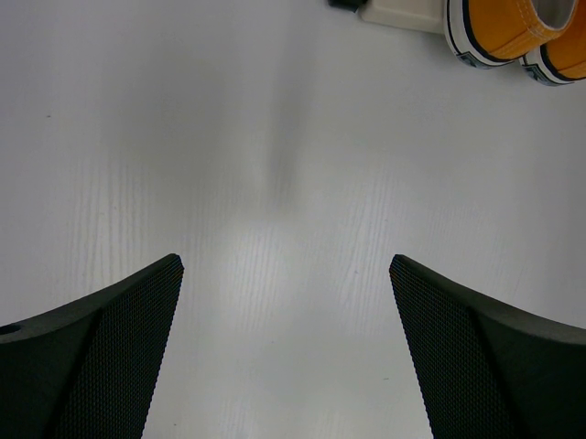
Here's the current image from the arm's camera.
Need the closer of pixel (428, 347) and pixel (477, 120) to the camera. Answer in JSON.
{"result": "pixel (428, 347)"}
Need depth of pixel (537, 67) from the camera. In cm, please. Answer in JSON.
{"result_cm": 27.5}
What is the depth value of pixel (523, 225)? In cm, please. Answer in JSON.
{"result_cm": 35.0}
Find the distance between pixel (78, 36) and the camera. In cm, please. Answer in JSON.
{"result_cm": 25.8}
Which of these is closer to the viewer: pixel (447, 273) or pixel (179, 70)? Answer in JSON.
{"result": "pixel (179, 70)"}
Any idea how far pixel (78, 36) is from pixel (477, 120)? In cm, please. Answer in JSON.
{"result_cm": 33.1}
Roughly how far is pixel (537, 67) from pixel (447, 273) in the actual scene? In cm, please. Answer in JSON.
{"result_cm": 18.8}
